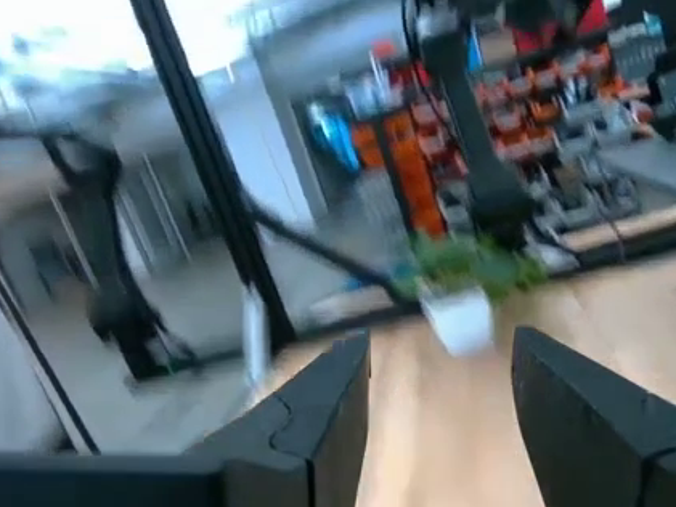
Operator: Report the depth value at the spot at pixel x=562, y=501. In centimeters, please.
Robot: 7.8 centimeters
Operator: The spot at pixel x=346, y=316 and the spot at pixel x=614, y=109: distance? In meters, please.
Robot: 1.719 meters
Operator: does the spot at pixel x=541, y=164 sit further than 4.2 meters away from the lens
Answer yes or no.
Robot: No
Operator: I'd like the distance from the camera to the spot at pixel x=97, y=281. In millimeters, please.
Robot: 797 millimeters
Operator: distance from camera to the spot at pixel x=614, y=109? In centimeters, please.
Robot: 194.0 centimeters
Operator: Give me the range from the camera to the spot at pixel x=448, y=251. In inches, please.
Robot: 21.7 inches
